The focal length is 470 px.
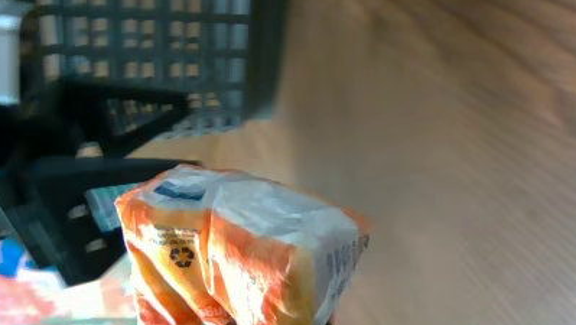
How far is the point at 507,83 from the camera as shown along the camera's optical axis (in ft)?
0.68

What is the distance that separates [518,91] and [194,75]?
0.36 meters

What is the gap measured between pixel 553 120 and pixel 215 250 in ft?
0.51

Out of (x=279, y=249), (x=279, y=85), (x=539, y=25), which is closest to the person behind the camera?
(x=279, y=249)

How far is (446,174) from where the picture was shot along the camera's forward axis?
0.807 feet

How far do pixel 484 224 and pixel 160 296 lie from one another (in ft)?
0.56

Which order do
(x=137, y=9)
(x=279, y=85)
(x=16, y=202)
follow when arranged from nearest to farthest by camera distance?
(x=16, y=202)
(x=137, y=9)
(x=279, y=85)

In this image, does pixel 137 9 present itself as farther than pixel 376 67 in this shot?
Yes

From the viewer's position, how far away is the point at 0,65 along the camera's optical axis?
213mm

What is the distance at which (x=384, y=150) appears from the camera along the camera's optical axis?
0.31m

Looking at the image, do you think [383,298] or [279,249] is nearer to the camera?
[279,249]

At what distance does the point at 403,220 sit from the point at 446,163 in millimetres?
54

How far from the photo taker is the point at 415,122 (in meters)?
0.27

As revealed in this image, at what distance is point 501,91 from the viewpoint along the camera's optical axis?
21.0 cm

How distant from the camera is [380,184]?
1.029 ft

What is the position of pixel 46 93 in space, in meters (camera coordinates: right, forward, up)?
(-0.138, 0.263, 0.040)

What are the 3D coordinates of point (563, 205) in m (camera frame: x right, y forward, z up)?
(0.103, 0.178, -0.016)

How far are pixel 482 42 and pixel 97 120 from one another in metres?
0.23

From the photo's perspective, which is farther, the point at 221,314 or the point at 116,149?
the point at 116,149

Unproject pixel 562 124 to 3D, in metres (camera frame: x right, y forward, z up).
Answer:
(0.102, 0.180, 0.014)

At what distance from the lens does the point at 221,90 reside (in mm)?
515

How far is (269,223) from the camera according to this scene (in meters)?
0.08

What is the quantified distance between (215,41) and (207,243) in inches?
16.99
